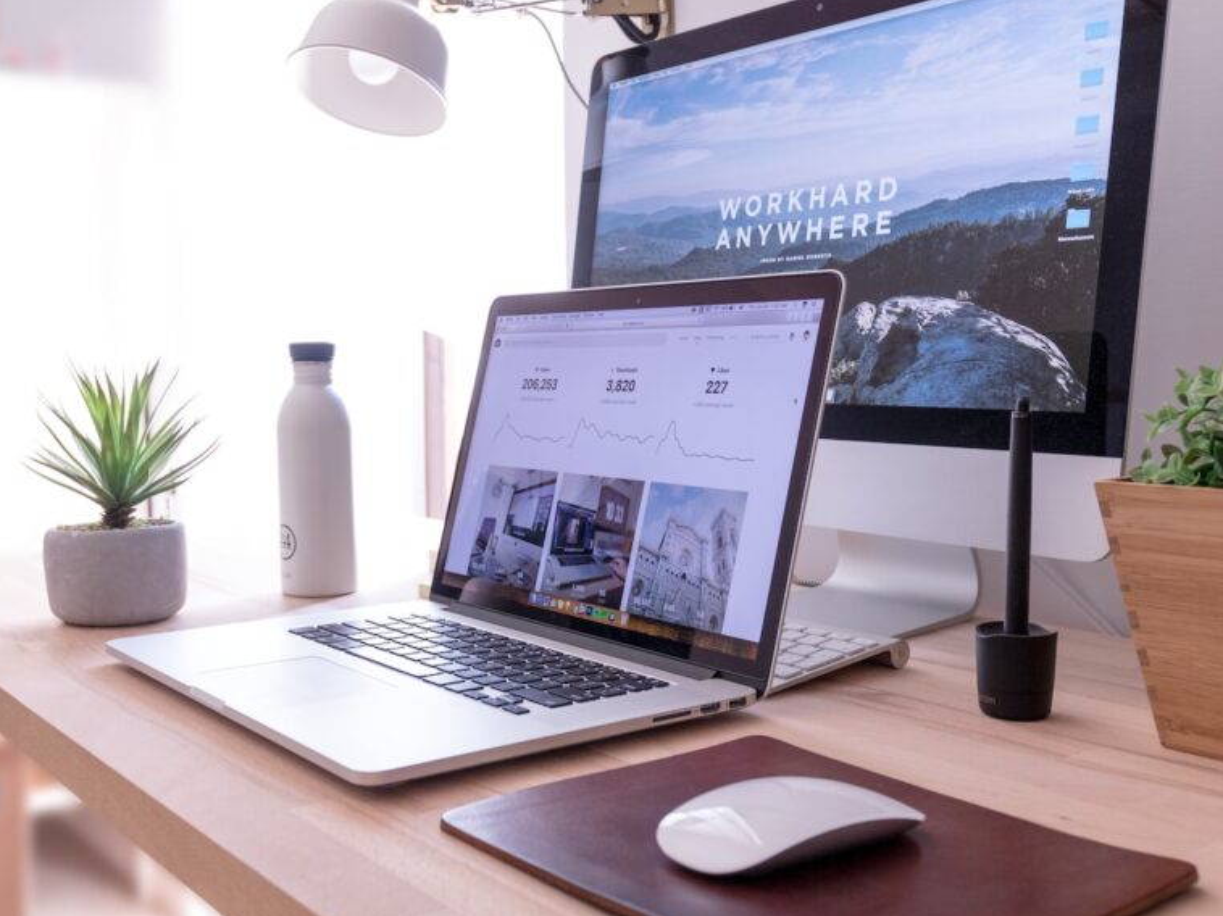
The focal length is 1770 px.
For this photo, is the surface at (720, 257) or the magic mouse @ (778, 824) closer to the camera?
magic mouse @ (778, 824)
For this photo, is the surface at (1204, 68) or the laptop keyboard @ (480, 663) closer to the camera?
laptop keyboard @ (480, 663)
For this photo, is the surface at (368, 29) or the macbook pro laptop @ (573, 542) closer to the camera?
macbook pro laptop @ (573, 542)
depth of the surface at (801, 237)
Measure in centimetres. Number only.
112.7
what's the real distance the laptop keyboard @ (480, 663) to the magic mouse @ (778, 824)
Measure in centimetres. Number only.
28.0
